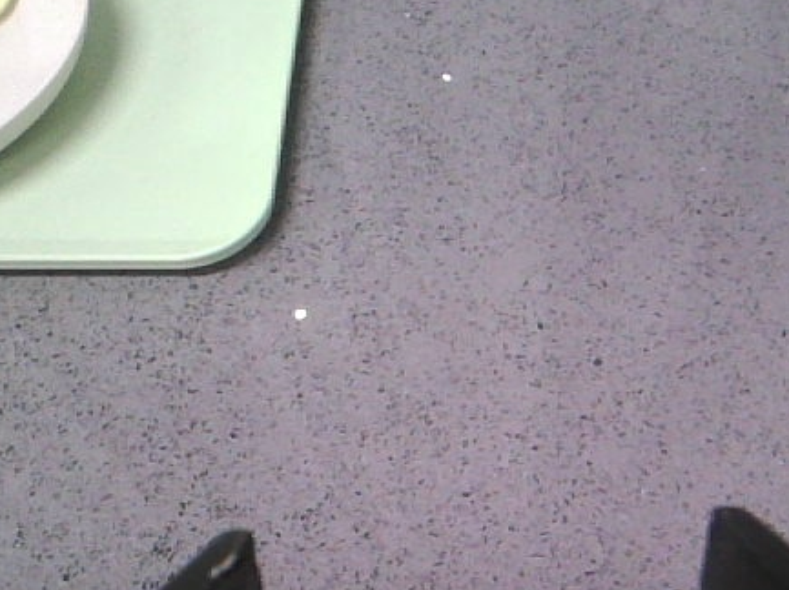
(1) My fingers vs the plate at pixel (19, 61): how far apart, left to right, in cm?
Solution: left 22.0
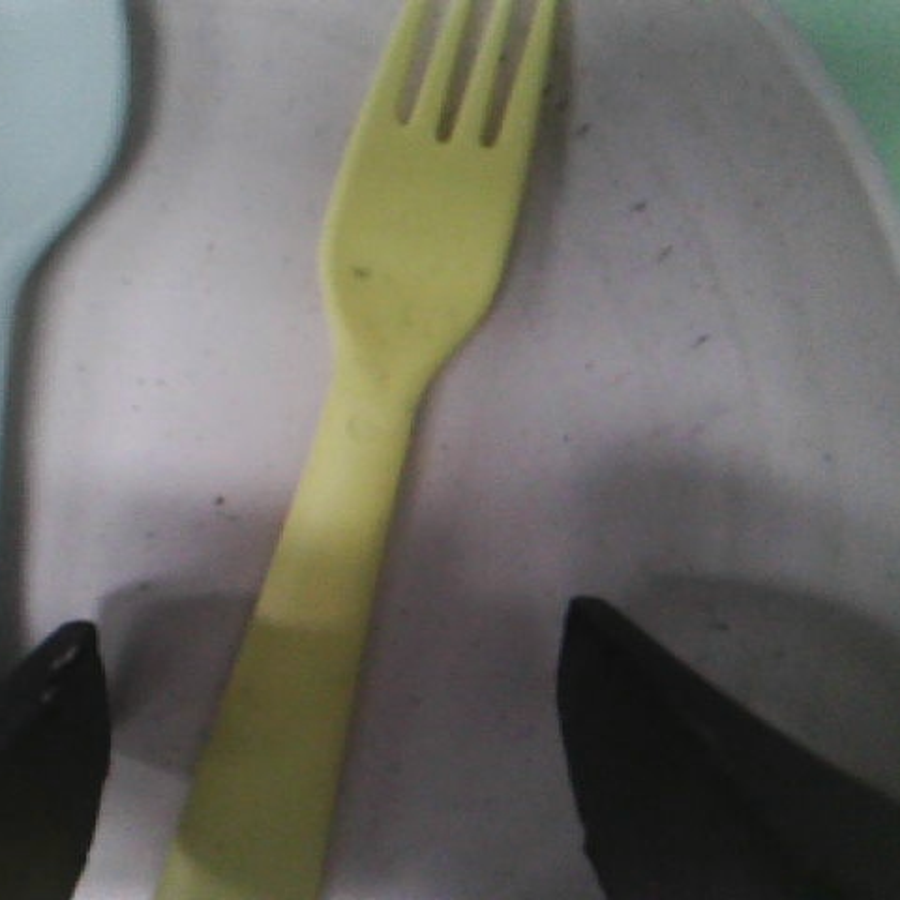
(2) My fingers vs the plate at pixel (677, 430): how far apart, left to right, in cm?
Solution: right 4.7
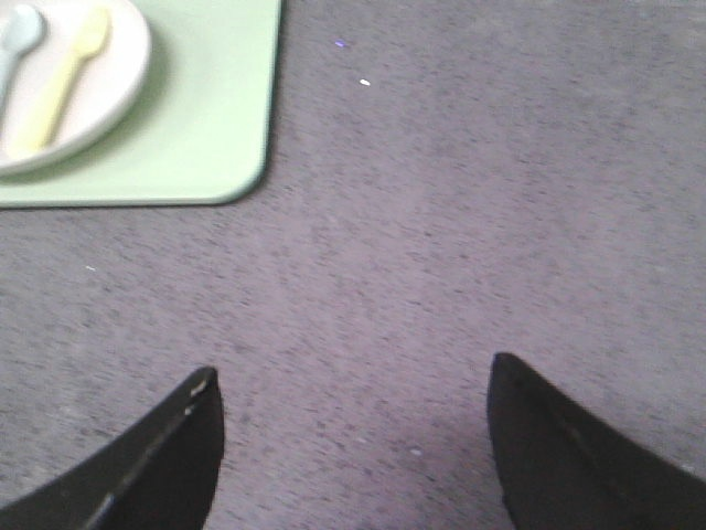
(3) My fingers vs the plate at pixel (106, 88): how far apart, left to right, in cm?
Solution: left 19.6
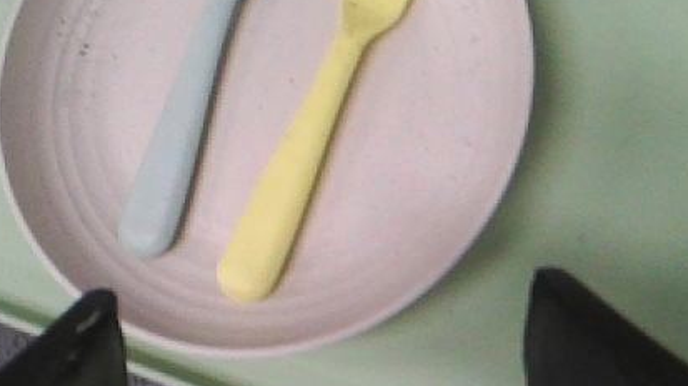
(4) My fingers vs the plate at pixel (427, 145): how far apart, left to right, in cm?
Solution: right 3.6
